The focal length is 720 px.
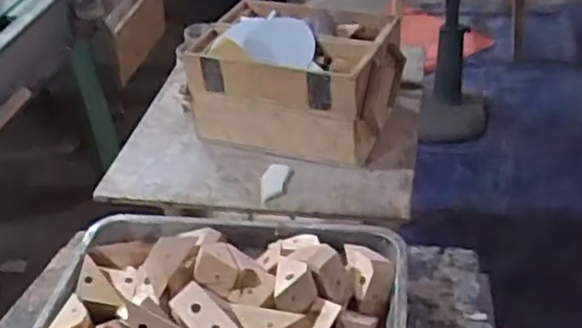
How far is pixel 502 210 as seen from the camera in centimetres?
210.4

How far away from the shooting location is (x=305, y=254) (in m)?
0.782

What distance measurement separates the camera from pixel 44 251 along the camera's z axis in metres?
2.004

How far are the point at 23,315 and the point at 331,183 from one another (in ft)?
1.753

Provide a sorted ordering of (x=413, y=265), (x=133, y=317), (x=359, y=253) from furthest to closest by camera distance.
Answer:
(x=413, y=265)
(x=359, y=253)
(x=133, y=317)

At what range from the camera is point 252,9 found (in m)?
1.317

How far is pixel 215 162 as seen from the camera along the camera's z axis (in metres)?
1.250

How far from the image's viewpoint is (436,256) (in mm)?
872

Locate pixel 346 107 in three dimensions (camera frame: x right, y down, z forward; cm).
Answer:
(8.9, -9.0, 115.4)

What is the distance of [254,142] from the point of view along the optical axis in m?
1.208

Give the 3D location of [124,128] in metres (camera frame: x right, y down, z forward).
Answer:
(-0.645, -0.138, 2.769)

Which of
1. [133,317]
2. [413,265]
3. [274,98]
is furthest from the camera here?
[274,98]

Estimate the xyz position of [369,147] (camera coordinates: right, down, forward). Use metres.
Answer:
(0.133, -0.027, 1.223)

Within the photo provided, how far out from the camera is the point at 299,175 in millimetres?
1226

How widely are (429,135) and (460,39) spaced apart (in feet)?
2.118

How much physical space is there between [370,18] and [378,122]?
0.178m

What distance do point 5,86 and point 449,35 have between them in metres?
1.564

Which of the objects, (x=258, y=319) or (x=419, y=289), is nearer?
(x=258, y=319)

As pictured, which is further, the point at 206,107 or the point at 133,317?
the point at 206,107

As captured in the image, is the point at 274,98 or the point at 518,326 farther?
the point at 518,326

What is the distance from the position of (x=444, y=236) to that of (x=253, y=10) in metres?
0.976

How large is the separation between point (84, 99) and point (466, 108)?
1.206 meters

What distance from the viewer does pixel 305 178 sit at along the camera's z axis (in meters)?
1.204
